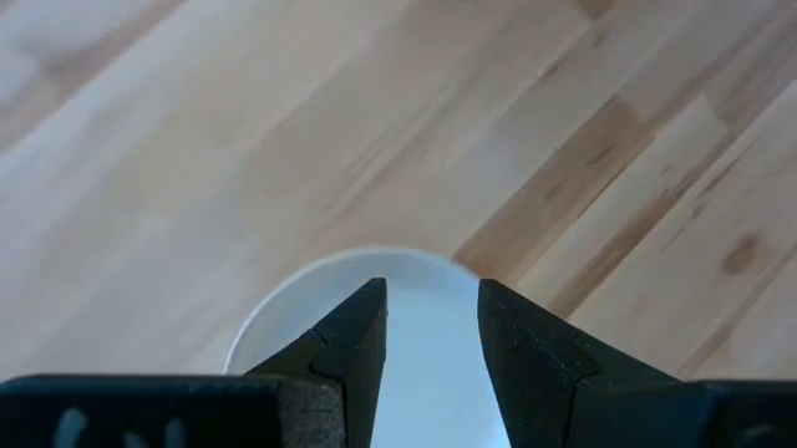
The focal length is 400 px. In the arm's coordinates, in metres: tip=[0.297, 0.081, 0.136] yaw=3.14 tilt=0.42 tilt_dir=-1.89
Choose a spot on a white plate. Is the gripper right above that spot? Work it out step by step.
White plate: pixel (438, 411)
Where the gripper would land: (387, 269)
Gap right in the image ≈ 0.034 m
Gap up in the image ≈ -0.093 m
Image right, in the arm's axes = (cos(yaw), sin(yaw)) = (cos(3.14), sin(3.14)) = (-1.000, 0.002)
Image up, in the arm's axes = (-sin(yaw), cos(yaw)) = (-0.002, -1.000)
Move = gap right · image right + gap up · image up = 0.034 · (-1.000, 0.002) + (-0.093) · (-0.002, -1.000) = (-0.034, 0.093) m
Goal = tip + move = (0.297, 0.081) + (-0.034, 0.093) = (0.263, 0.174) m
Distance to move = √((-0.034)² + 0.093²) = 0.099 m
Lined up (within 0.02 m)? 0.099 ≥ 0.02, so no
